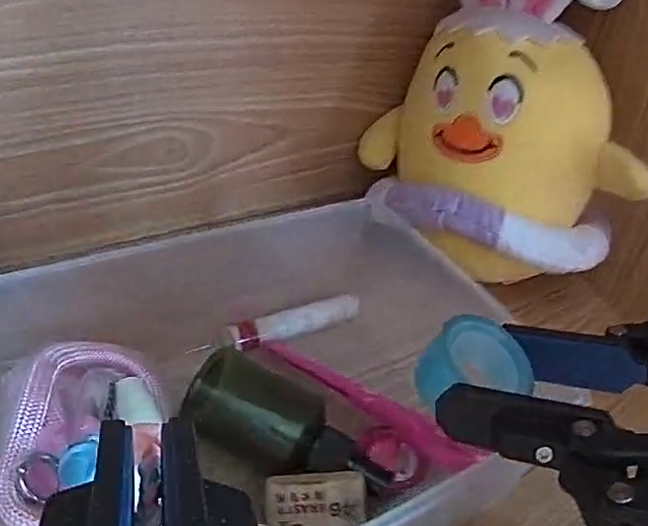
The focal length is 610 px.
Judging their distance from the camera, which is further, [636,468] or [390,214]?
[390,214]

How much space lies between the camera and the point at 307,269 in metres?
0.328

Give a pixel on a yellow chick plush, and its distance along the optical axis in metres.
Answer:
(507,160), 0.349 metres

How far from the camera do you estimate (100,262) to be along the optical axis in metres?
0.242

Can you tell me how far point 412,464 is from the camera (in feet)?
0.879

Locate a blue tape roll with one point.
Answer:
(472, 358)

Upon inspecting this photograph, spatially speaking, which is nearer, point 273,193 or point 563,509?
point 563,509

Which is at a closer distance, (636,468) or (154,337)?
(636,468)

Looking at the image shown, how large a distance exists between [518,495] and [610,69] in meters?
0.294

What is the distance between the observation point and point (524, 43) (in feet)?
1.138

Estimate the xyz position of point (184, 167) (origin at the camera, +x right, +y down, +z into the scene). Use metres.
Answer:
(-0.087, -0.061, 0.378)

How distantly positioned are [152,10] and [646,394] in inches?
15.32

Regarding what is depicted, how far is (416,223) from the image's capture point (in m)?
0.370

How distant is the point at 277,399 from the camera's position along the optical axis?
0.241 meters

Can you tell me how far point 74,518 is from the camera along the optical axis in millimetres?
83

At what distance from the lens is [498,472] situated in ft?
0.732

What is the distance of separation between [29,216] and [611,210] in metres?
0.405

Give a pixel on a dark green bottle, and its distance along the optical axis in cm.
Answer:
(254, 412), 23.7 cm

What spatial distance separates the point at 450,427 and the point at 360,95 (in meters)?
0.308

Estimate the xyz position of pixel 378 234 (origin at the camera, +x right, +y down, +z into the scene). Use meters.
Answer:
(0.030, -0.015, 0.331)
